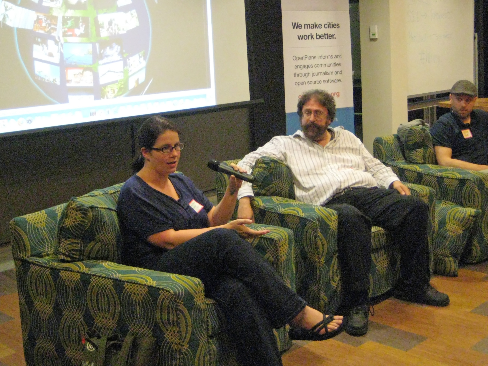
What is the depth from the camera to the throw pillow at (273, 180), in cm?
297.5
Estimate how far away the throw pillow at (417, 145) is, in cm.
373.8
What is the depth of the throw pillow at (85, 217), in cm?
210.4
